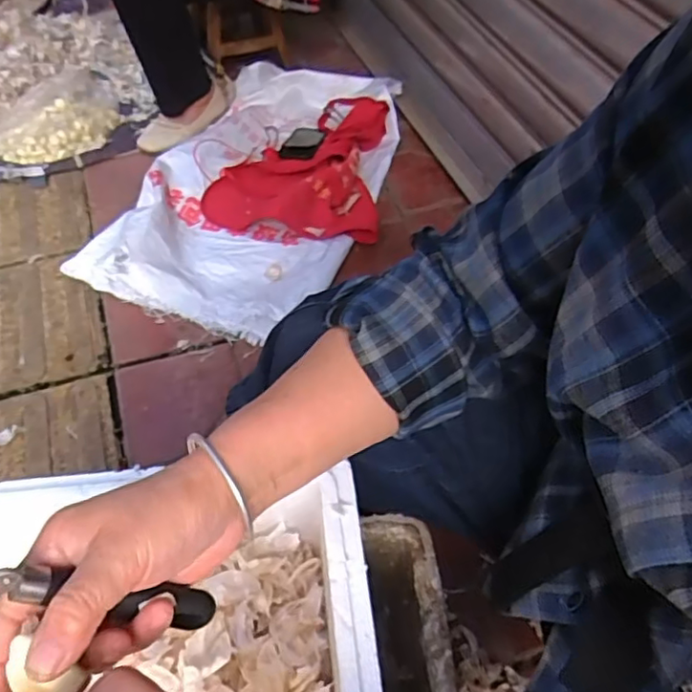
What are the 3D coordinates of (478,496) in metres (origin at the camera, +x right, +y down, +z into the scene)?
(0.102, 0.116, 0.468)

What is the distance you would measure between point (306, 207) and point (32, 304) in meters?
0.532

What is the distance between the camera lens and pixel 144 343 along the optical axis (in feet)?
3.347

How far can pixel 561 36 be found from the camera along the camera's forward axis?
37.07 inches

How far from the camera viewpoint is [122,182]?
4.308 feet

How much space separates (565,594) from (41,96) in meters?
1.478

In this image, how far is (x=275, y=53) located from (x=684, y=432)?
1556mm

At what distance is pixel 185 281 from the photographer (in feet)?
3.503

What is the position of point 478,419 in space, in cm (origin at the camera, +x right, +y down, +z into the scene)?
(9.7, 5.4, 44.3)

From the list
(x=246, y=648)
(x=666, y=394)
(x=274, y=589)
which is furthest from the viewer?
(x=274, y=589)

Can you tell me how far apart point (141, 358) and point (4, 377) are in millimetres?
214

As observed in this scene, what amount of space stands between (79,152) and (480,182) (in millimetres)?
865

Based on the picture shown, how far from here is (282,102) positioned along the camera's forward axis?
146.1cm

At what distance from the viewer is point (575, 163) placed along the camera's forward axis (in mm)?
290

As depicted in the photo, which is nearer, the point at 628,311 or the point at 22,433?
the point at 628,311

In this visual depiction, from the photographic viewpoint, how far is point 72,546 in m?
0.275

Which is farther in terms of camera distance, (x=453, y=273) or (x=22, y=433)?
(x=22, y=433)

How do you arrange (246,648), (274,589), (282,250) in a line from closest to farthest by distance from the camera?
(246,648), (274,589), (282,250)

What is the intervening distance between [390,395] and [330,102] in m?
1.273

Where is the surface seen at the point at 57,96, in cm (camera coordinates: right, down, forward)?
(-65.8, -57.0, 138.0)

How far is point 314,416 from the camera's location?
1.084 feet

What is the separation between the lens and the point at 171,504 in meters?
0.278
